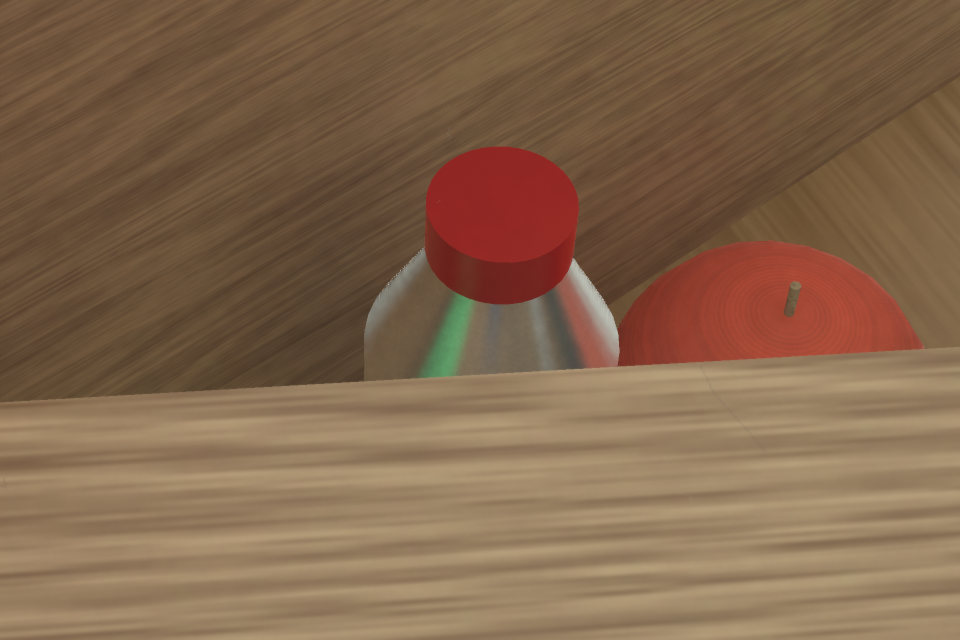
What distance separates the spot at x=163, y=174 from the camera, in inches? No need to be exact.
It's 16 inches away.
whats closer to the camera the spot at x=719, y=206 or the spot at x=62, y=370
The spot at x=62, y=370 sits closer.
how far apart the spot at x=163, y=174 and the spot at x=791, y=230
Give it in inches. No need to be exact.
Close to 10 inches.
